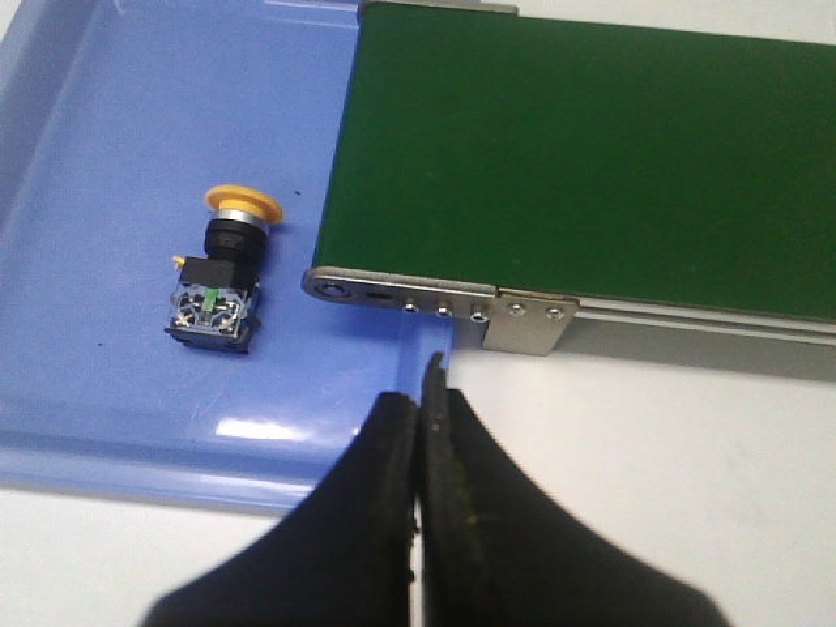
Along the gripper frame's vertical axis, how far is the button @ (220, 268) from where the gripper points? 0.9 inches down
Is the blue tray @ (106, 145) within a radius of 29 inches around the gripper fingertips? Yes
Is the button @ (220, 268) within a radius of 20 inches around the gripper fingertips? Yes
